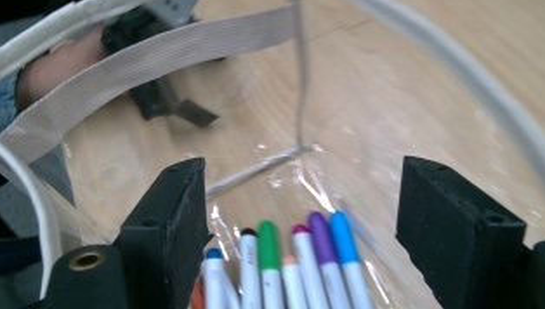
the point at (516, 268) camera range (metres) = 0.071
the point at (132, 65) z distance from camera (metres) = 0.230
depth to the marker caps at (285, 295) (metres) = 0.291
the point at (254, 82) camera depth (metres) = 0.422
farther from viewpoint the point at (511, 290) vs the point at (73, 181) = point at (73, 181)
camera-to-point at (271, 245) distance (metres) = 0.308
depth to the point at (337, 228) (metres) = 0.312
